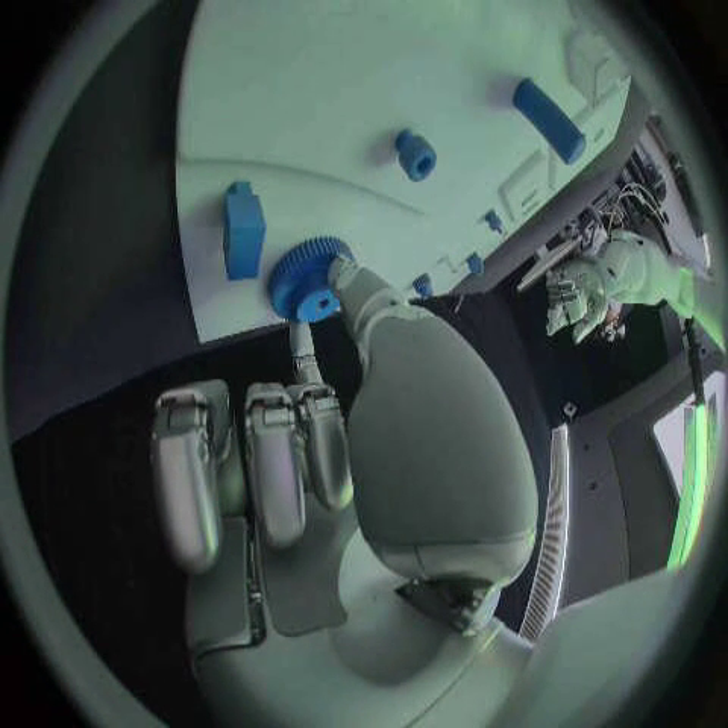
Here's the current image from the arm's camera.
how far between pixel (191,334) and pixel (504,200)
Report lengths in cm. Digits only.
29.2

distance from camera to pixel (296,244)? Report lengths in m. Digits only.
0.103

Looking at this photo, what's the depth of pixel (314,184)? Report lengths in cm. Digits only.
7.7

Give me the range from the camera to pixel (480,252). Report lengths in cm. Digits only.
25.8

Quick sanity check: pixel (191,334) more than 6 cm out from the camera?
yes

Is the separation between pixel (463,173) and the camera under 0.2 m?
yes

